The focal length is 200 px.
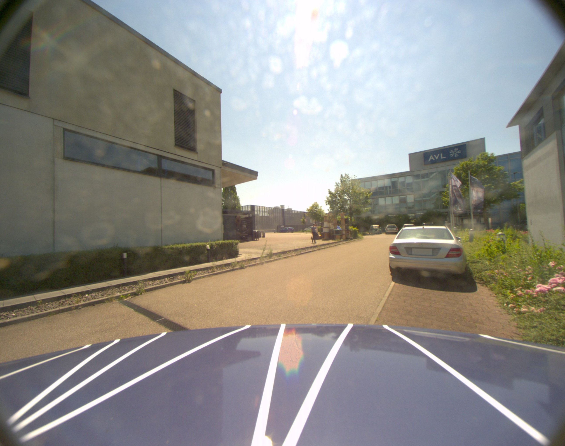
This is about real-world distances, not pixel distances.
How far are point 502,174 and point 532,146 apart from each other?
14.6m

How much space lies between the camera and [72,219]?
6.12 m

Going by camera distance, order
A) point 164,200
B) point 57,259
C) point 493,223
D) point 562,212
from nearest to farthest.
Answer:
point 57,259 → point 164,200 → point 562,212 → point 493,223

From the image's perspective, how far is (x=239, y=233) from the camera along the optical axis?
22.6 m

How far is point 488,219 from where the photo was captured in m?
28.7

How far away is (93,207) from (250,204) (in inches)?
2255

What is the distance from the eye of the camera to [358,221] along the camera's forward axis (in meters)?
38.4

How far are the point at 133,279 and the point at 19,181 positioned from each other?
3833 mm

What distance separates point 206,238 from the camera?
9778 mm

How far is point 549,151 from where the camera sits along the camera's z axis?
1121cm

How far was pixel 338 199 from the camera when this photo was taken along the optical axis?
109 ft

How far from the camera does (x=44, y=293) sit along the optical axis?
4.82m

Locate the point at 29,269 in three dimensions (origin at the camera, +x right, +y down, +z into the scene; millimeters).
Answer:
(-5954, 1028, 4656)

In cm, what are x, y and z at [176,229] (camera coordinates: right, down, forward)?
(-468, 19, 866)

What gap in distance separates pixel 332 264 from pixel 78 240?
892 centimetres

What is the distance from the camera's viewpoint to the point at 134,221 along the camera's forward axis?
7420 mm

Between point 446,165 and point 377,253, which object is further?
point 446,165

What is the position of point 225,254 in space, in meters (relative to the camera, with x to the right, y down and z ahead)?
(-2.69, 1.36, 9.24)

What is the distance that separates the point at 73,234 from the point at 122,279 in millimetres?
2070

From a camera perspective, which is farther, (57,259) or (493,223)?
(493,223)

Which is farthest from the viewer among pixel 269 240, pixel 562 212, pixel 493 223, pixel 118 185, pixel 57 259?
pixel 493 223

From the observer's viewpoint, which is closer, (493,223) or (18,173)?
(18,173)

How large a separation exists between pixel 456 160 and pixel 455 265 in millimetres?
40093
